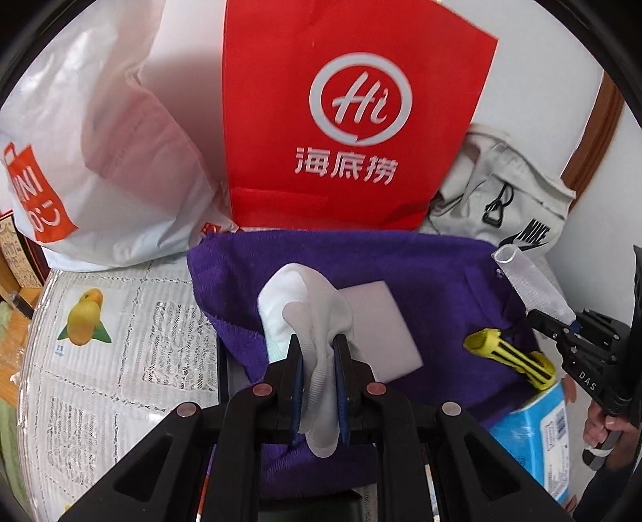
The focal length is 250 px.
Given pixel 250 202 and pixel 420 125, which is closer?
pixel 420 125

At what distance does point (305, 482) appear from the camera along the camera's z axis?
0.11m

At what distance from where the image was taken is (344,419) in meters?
0.07

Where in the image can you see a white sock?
(309, 317)

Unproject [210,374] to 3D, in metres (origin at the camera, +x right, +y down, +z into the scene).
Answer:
(-0.084, 0.075, 0.172)

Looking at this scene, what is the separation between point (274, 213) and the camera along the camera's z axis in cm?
25.4

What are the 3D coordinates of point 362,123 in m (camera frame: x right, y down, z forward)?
(0.038, -0.130, 0.174)

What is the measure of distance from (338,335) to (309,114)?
6.69 inches

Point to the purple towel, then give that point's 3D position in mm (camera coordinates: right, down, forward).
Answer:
(421,273), at (120, -6, 264)

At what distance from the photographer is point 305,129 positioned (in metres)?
0.18

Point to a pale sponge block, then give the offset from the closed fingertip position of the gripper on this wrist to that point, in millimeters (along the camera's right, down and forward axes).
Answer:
(381, 325), offset (49, 1, 49)

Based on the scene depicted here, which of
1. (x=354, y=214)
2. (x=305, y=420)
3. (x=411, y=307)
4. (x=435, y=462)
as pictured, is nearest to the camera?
(x=435, y=462)

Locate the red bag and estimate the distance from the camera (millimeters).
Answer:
[341, 120], 172 millimeters

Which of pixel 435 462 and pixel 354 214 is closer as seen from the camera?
pixel 435 462

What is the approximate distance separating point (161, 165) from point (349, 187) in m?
0.17

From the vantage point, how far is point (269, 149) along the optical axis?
0.19m

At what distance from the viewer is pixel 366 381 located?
0.264 ft

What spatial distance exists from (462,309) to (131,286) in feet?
1.18

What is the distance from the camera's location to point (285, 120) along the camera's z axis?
17.1 cm

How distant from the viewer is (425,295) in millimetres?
248

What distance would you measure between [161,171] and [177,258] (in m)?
0.10

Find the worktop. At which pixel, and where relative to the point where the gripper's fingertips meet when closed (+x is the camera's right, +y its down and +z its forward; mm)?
(120, 321), offset (-185, 5, 45)
